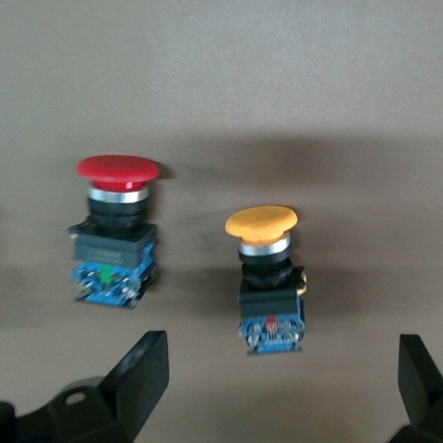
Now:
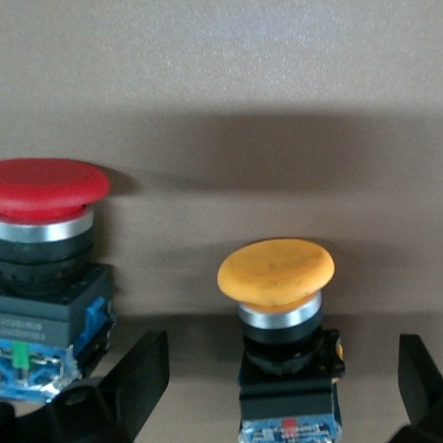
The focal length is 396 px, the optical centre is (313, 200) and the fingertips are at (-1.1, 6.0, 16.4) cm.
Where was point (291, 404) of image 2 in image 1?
[271, 306]
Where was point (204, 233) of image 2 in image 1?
[216, 203]
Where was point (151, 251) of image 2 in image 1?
[181, 215]
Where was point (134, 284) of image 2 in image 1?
[170, 237]
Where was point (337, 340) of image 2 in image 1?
[302, 271]
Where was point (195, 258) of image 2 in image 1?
[210, 219]
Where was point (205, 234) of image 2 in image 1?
[217, 203]
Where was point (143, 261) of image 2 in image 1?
[176, 221]
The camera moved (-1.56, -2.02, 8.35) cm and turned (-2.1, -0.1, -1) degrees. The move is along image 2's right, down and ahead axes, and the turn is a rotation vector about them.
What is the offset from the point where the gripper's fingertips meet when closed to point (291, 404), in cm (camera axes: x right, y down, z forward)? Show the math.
Same point in image 1: (271, 306)
Lens distortion: small
Without the rotation = (271, 306) rotated by (2.1, 0.1, 1) degrees = (270, 290)
Disparity in y = 290 - 404 = -114 px
Pixels from centre = 290 - 200 = 90 px
Depth = (focal length · move down - pixels from centre · move ahead) / disparity = (396 · (-2.02) - 90 · 8.35) / (-114) = (-799.92 - 751.5) / (-114) = -1551.42 / (-114) = 13.6 cm
Right of the camera = (x - centre x) · depth / focal length = (291 - 313) · 13.6 / 396 = -0.8 cm
Down from the camera = (y - centre y) · depth / focal length = (404 - 200) · 13.6 / 396 = 7.0 cm
Offset = (right, down, depth) - fingertips = (-0.8, 7.0, 13.6) - (-1.1, 6.0, 16.4) = (0.3, 1.0, -2.8) cm
If I closed now, would that point be between the fingertips? maybe
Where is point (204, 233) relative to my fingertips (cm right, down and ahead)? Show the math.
Same point in image 1: (216, 203)
Lens distortion: small
Without the rotation = (216, 203) rotated by (2.1, 0.1, 1) degrees = (217, 187)
Disparity in y = 187 - 233 = -46 px
Pixels from centre = 187 - 200 = -13 px
Depth = (focal length · move down - pixels from centre · move ahead) / disparity = (396 · (-2.02) - (-13) · 8.35) / (-46) = (-799.92 - (-108.55)) / (-46) = -691.37 / (-46) = 15.0 cm
Right of the camera = (x - centre x) · depth / focal length = (204 - 313) · 15.0 / 396 = -4.1 cm
Down from the camera = (y - centre y) · depth / focal length = (233 - 200) · 15.0 / 396 = 1.2 cm
Offset = (right, down, depth) - fingertips = (-4.1, 1.2, 15.0) - (-1.1, 6.0, 16.4) = (-3.0, -4.8, -1.4) cm
If I closed now, would that point be between the fingertips? no
